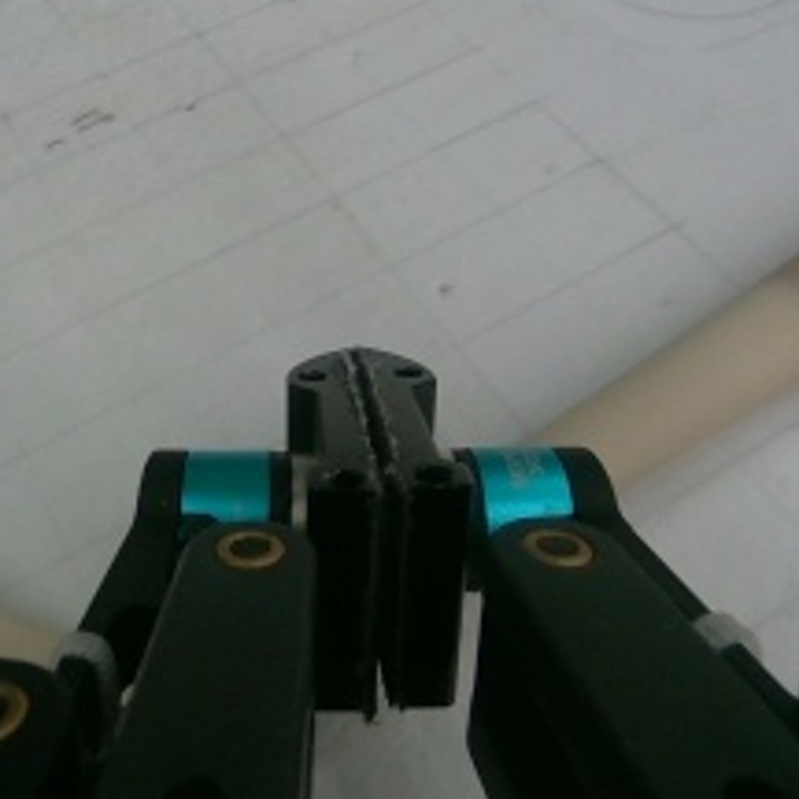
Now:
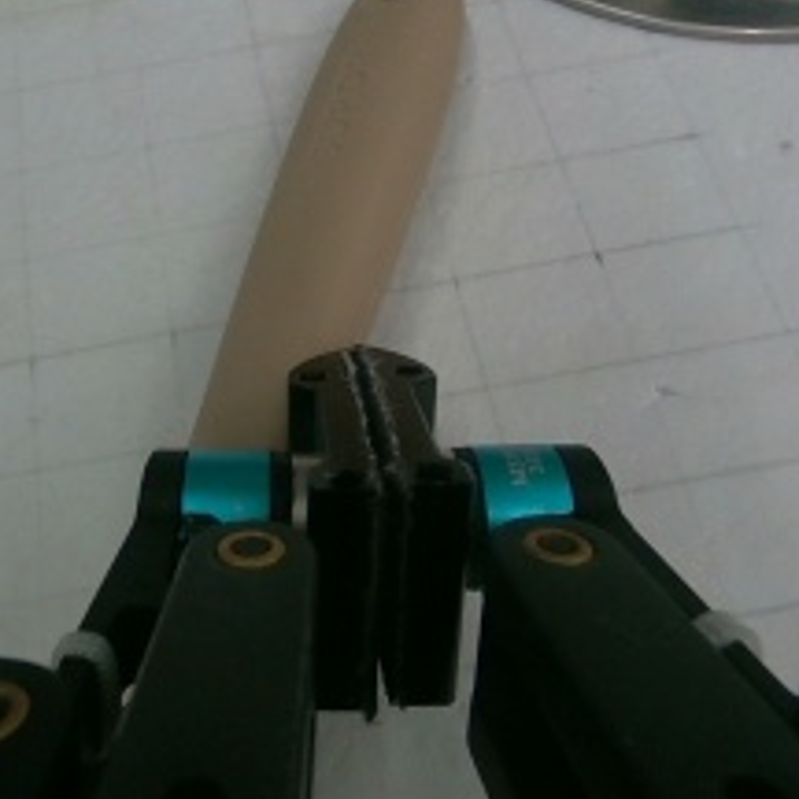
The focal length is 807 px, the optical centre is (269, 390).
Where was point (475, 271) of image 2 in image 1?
[209, 22]
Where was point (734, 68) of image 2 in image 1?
out of view
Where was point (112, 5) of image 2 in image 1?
out of view
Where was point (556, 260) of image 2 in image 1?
[262, 2]
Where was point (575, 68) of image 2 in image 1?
out of view
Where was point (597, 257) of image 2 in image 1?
out of view
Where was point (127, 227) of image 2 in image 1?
out of view
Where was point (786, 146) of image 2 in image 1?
out of view
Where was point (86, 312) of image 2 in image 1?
out of view
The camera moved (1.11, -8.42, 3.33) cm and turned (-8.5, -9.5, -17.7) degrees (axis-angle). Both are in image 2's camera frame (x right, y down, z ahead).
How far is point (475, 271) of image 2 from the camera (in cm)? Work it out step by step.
Same point in image 1: (209, 22)
Lens distortion: small
Without the rotation = (209, 22) rotated by (8.5, 9.5, 17.7) degrees = (488, -119)
Disparity in y = -119 - 271 = -390 px
Pixels from centre = -119 - 390 = -509 px
Depth = (focal length * move down - pixels from centre * move ahead) / disparity = (807 * (-8.42) - (-509) * 3.33) / (-390) = (-6794.94 - (-1694.97)) / (-390) = -5099.97 / (-390) = 13.1 cm
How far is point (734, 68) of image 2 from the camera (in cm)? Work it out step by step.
Same point in image 1: out of view, so can't triangulate
Depth ≈ 14.2 cm
